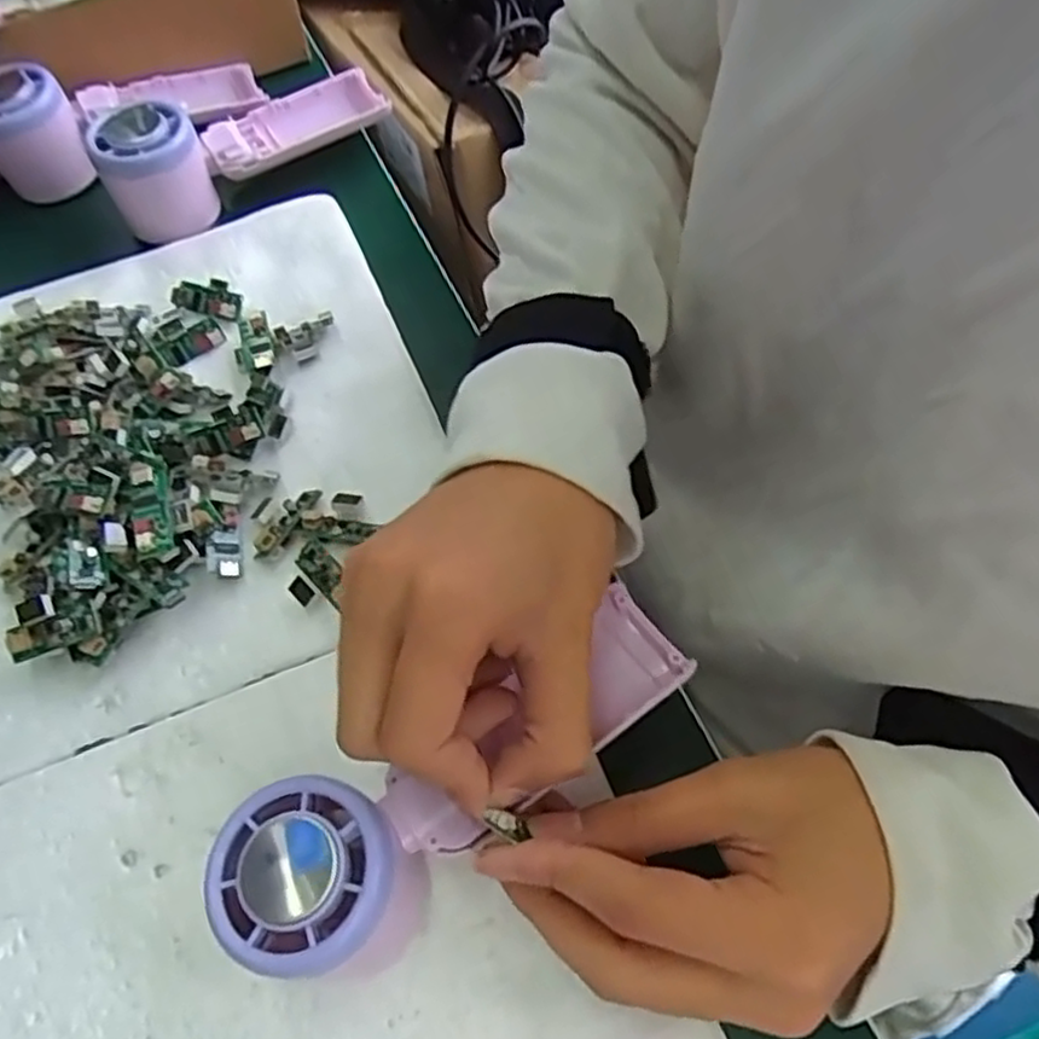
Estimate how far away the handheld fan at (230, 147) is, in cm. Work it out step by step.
Edges: (83, 133), (387, 114)
Real span ~ 17.5 cm
Apparent span = sqrt((387 - 83)**2 + (133 - 114)**2) = 305 px
Focal length ~ 820 px
Distance = focal length * real span / apparent span = 820 * 17.5 / 305 = 47.0 cm
